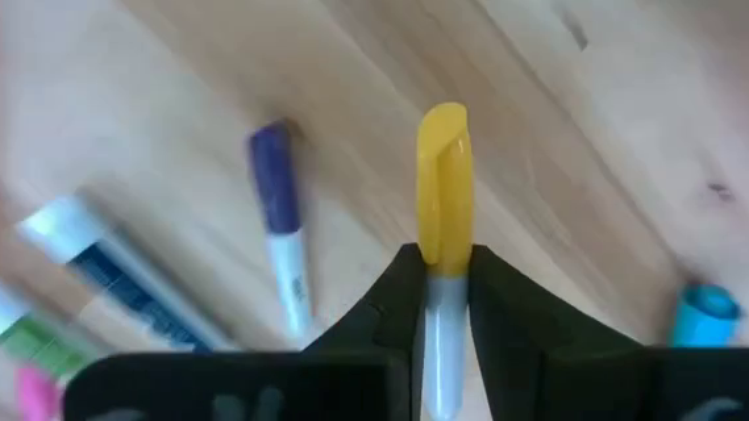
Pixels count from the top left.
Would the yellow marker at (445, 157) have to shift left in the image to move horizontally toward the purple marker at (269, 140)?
yes
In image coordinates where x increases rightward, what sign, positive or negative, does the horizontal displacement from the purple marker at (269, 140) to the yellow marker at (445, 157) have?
positive
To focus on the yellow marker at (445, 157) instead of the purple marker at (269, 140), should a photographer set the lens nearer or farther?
nearer
